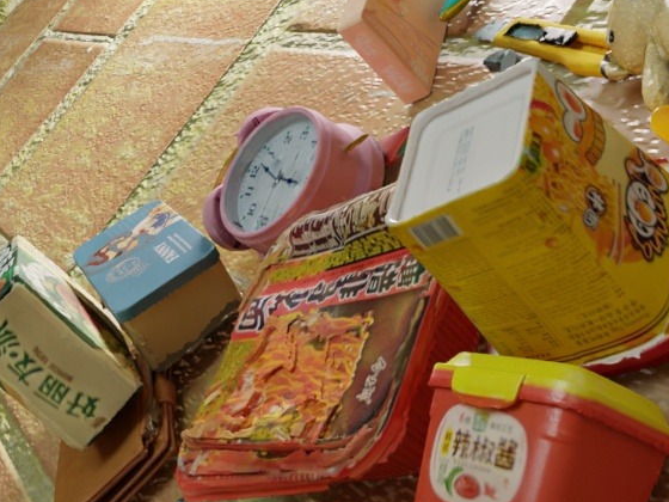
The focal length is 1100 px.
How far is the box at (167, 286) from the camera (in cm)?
82.1
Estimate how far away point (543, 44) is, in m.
0.714
